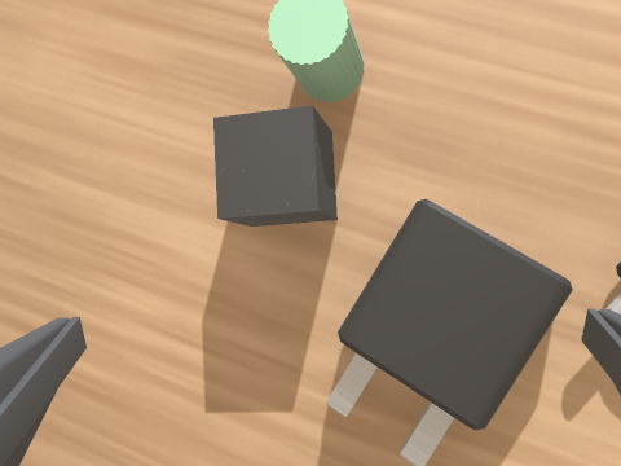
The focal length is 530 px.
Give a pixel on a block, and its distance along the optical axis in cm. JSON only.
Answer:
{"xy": [274, 167], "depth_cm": 12.9}

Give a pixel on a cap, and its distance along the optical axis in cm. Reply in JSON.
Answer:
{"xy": [317, 47], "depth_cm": 12.4}

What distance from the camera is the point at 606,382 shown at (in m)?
0.132

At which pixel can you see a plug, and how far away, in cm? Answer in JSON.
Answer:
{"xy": [448, 322], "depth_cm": 12.5}

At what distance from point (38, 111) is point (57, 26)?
2.8cm

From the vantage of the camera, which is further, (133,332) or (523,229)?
(133,332)

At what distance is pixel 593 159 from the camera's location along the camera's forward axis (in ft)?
0.446

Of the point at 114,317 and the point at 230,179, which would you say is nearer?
the point at 230,179

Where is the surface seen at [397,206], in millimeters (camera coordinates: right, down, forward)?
(24, -7, 146)

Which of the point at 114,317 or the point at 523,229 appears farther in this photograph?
the point at 114,317

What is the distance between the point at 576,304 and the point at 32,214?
162mm

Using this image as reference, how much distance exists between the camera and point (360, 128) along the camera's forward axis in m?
0.150

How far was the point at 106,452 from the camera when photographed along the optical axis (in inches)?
6.35

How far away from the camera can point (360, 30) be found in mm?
152

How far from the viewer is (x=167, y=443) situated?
0.516 feet

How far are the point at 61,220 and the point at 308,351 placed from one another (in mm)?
88

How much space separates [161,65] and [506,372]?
0.131 m

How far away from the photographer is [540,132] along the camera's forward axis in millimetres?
139

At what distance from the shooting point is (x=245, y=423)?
15.2cm

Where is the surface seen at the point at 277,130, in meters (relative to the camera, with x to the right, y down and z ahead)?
(-0.008, -0.025, 0.129)
